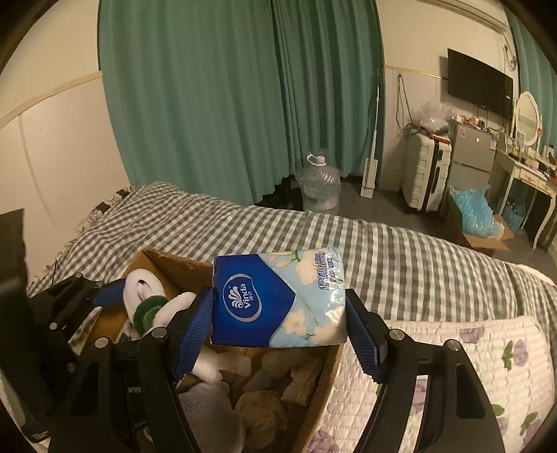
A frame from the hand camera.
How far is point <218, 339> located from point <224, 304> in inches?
0.8
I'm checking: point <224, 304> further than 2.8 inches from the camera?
Yep.
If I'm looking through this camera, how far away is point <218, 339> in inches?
3.9
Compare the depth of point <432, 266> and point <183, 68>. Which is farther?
point <183, 68>
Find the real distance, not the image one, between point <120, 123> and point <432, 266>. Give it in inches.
36.8
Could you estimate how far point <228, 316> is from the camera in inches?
3.9
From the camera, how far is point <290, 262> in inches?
4.3
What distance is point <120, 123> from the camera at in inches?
20.8
